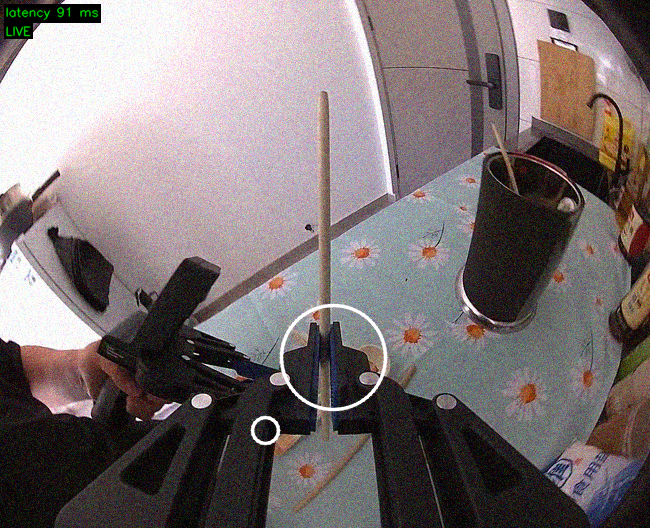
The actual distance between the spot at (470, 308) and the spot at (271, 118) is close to 1339 millimetres.
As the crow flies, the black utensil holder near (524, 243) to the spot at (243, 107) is 1350 millimetres.
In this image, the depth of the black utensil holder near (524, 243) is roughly 152 millimetres.
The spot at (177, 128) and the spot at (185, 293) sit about 1232 millimetres from each other.
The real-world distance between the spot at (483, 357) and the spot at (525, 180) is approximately 194 millimetres.
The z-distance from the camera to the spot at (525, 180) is 183 millimetres.
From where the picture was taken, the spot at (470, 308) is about 252 millimetres away.
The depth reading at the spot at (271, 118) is 1163 millimetres.
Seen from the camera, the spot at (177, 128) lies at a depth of 937 millimetres.
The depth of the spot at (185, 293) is 155 millimetres.
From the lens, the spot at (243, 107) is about 1055 millimetres away.
